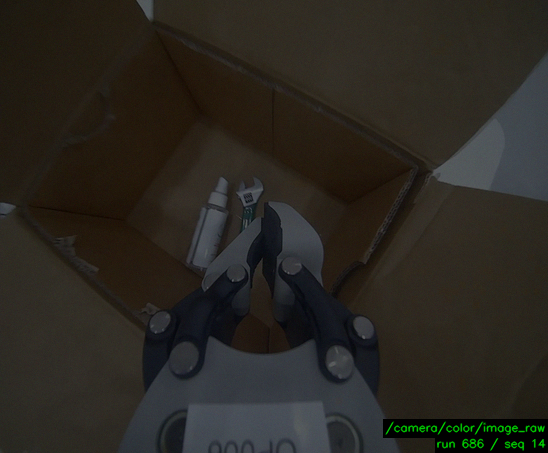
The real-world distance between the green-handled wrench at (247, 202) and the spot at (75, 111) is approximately 22.0 centimeters.
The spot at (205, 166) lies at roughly 33.6 centimeters from the camera.
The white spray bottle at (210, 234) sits 29.3 centimeters from the camera.
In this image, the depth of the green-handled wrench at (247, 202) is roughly 32.2 centimeters.
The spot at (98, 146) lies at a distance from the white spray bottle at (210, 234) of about 16.6 centimeters.
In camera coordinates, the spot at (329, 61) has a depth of 15.1 centimeters.
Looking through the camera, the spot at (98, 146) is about 22.7 centimeters away.
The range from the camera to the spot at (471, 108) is 12.7 centimeters.
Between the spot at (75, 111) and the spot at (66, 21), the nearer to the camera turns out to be the spot at (66, 21).
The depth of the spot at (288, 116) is 21.1 centimeters.
